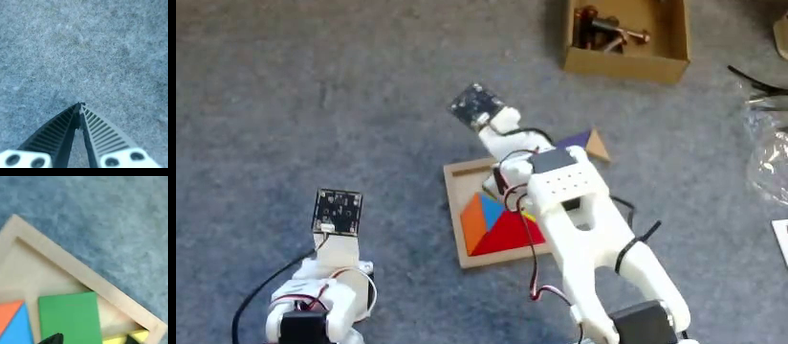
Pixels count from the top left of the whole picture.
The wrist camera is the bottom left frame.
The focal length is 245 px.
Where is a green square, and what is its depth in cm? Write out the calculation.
Position in the image: (70, 322)
Opposite edges: (40, 326), (98, 321)
Apparent span = sqrt((98 - 40)^2 + (326 - 321)^2) = 58 px
True span ≈ 3.6 cm
Depth = focal length * true span / apparent span = 245 * 3.6 / 58 = 15.2 cm
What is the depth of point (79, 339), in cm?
15.0
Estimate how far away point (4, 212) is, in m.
0.148
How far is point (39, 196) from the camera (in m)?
0.151
